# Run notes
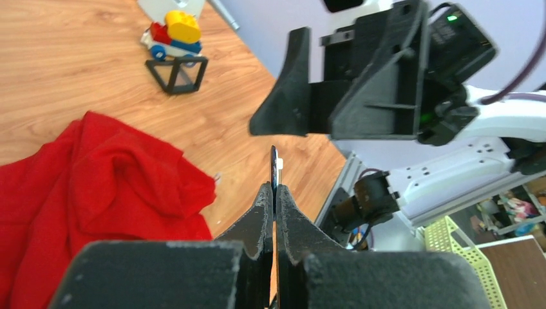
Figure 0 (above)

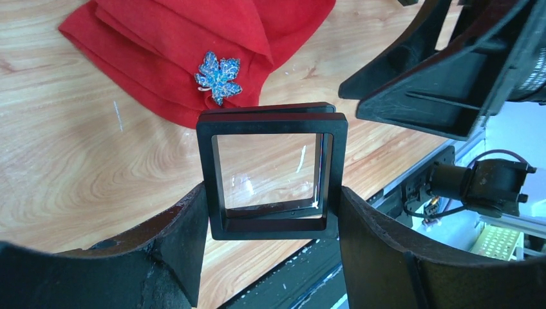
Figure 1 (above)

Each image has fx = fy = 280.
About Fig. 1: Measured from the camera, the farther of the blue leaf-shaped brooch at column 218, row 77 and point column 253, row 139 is point column 253, row 139.
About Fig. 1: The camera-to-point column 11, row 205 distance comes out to eighteen centimetres.
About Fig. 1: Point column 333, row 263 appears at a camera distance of forty centimetres.
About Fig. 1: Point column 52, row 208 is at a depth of nineteen centimetres.
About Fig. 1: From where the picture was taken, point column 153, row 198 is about twenty-three centimetres away.
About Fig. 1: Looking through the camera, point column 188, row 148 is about twenty-five centimetres away.
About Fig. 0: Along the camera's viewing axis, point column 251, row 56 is seventy-nine centimetres out.
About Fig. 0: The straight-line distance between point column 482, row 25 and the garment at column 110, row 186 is seventy-seven centimetres.
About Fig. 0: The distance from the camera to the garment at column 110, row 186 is twenty-eight centimetres.
